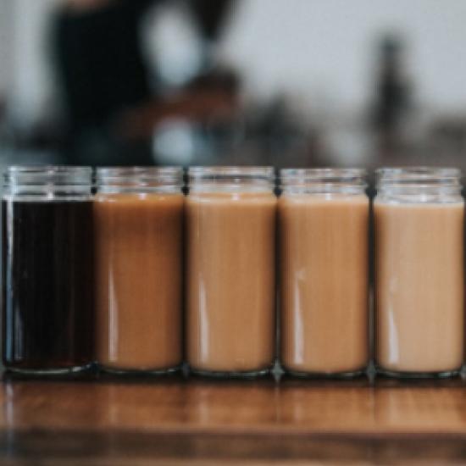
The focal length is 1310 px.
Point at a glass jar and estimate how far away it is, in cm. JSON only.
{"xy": [231, 270], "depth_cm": 91.3}
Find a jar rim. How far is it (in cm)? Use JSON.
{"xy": [231, 172], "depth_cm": 92.4}
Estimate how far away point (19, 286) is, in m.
0.92
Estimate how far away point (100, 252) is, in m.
0.93
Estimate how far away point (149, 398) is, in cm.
85.3
